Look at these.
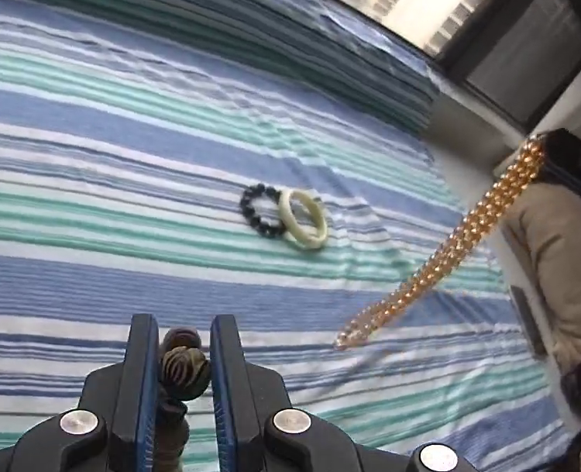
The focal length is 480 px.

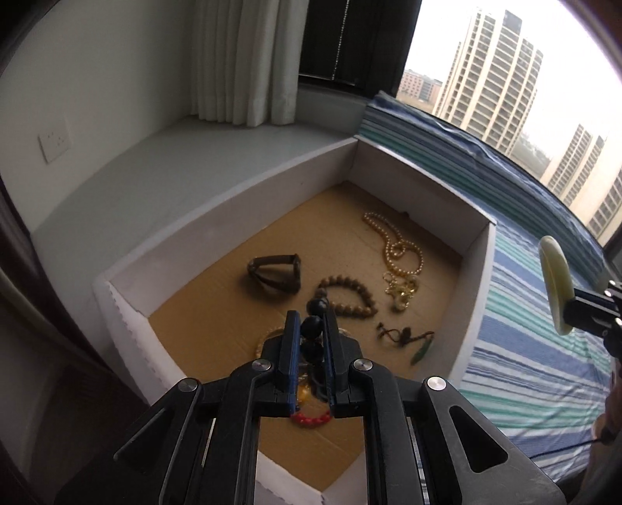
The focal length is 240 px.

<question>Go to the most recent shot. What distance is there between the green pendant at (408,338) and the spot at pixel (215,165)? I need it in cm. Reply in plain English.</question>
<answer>About 48.9 cm, straight-line.</answer>
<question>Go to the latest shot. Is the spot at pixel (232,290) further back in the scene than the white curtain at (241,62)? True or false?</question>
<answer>false</answer>
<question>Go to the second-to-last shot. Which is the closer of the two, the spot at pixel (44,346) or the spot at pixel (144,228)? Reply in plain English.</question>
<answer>The spot at pixel (44,346) is the nearer one.</answer>
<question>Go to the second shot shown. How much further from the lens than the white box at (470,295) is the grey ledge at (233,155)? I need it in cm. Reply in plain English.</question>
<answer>Just about 26.1 cm.</answer>
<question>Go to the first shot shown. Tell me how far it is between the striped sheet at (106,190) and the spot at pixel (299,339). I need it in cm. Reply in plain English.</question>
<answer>The distance is about 23.5 cm.</answer>
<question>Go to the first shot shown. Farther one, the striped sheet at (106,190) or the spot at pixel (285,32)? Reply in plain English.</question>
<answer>The spot at pixel (285,32).</answer>
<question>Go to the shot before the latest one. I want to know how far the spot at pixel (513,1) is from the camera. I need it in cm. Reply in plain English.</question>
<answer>It's roughly 102.8 cm from the lens.</answer>
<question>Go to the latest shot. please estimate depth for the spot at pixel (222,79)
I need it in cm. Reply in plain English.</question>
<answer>Depth: 51.8 cm.</answer>
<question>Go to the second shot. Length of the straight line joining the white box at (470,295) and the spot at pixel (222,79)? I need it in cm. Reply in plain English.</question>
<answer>Looks like 76.5 cm.</answer>
